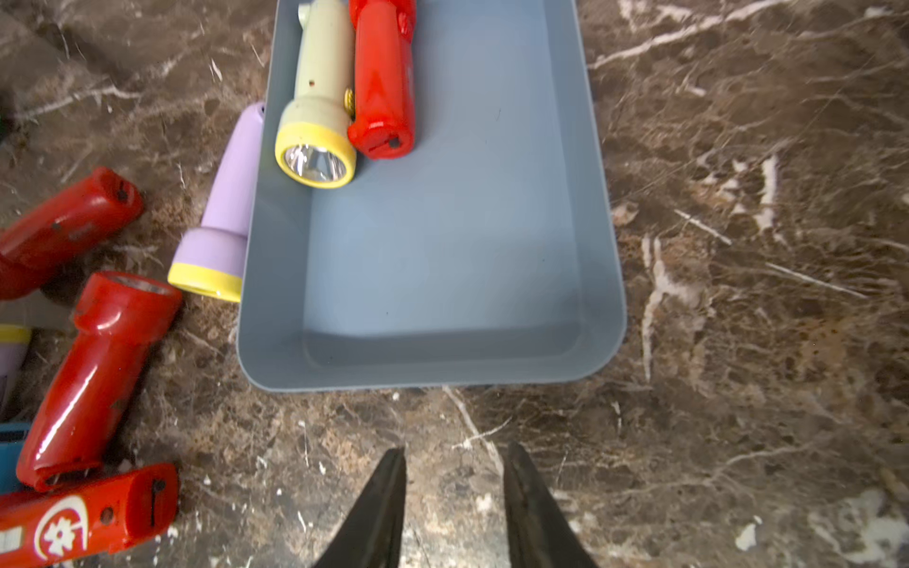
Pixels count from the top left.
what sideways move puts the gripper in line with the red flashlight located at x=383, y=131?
The off-center distance of the red flashlight located at x=383, y=131 from the gripper centerline is 4.2 cm to the left.
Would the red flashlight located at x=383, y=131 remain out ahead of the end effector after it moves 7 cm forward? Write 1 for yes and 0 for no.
1
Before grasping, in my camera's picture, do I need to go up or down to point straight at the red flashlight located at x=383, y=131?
Per the wrist feed, pointing the jaws at the red flashlight located at x=383, y=131 needs a move up.
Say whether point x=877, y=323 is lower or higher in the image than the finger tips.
Point x=877, y=323 is higher in the image.
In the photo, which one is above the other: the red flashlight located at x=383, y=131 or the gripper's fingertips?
In the photo, the red flashlight located at x=383, y=131 is above the gripper's fingertips.
